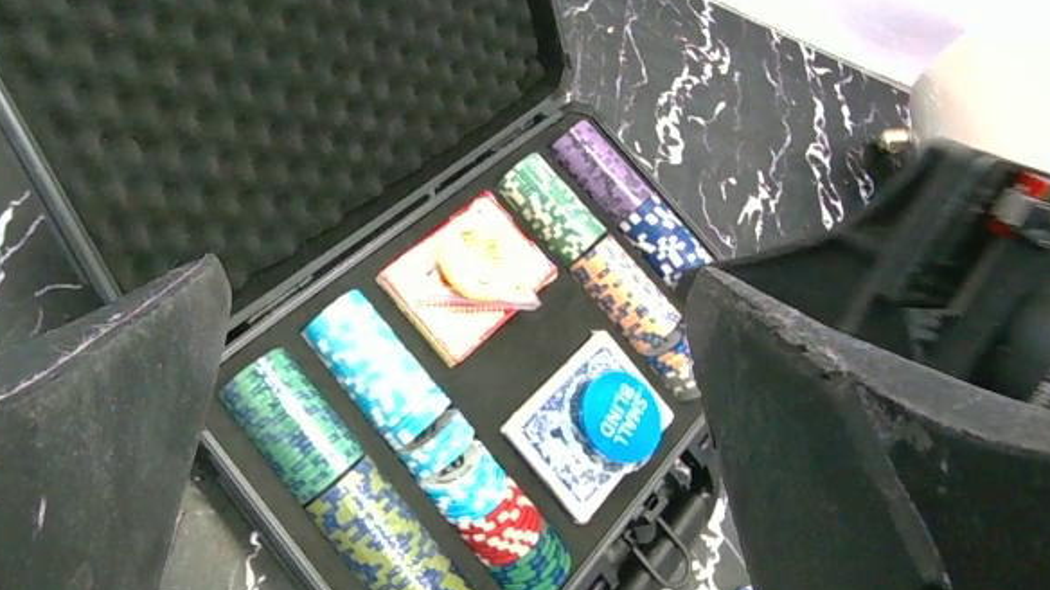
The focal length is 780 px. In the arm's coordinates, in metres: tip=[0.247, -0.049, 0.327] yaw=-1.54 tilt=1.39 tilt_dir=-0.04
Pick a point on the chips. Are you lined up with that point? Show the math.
Chips: at (371, 362)
Going straight down, the gripper lands at: (254, 475)
Gap right in the picture ≈ 0.049 m
Gap up in the picture ≈ 0.056 m
Picture right, in the arm's axes = (cos(yaw), sin(yaw)) = (cos(-1.54), sin(-1.54)) = (0.031, -1.000)
Picture up, in the arm's axes = (-sin(yaw), cos(yaw)) = (1.000, 0.031)
Move = gap right × picture right + gap up × picture up = 0.049 × (0.031, -1.000) + 0.056 × (1.000, 0.031) = (0.058, -0.047) m
New position = tip + move = (0.247, -0.049) + (0.058, -0.047) = (0.305, -0.096) m
Distance to move = √(0.058² + (-0.047)²) = 0.075 m
Lined up (within 0.02 m)? 0.075 ≥ 0.02, so no
